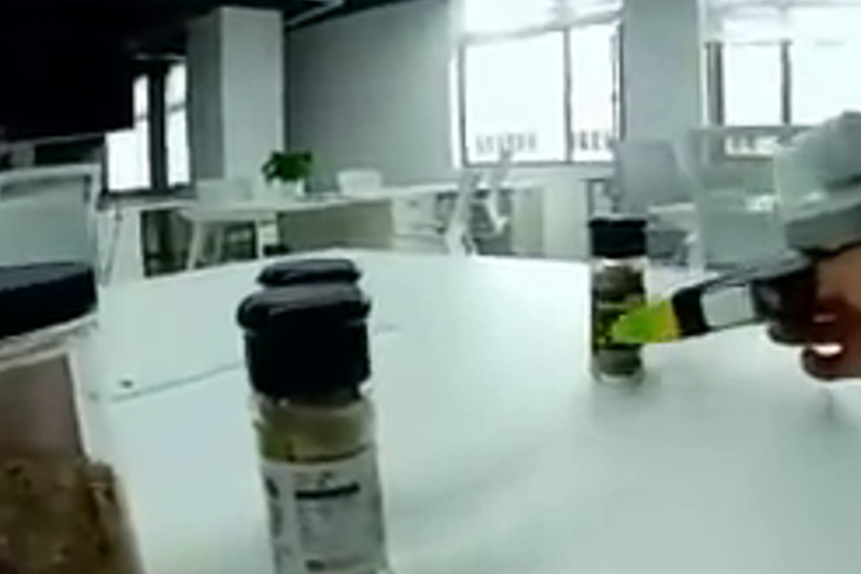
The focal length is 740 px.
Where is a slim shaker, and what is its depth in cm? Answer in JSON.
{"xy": [316, 463], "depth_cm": 20.4}
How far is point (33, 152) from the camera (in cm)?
285.8
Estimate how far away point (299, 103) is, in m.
6.703
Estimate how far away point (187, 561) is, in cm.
26.0
